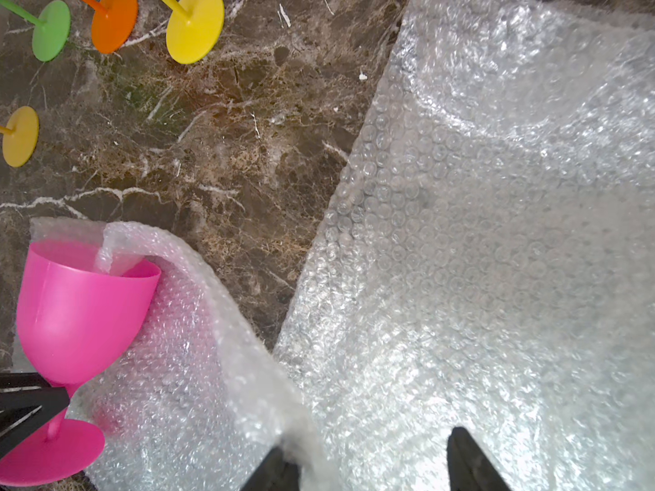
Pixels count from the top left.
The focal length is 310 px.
### For someone facing the lens head-on, which arm, left or right, would have to reach across their body to touch the pink stemmed plastic goblet @ (81, 310)?
Left

### Laying a cloth over one half of the frame, right or left, which half leaves the pink stemmed plastic goblet @ (81, 310) covered?
Left

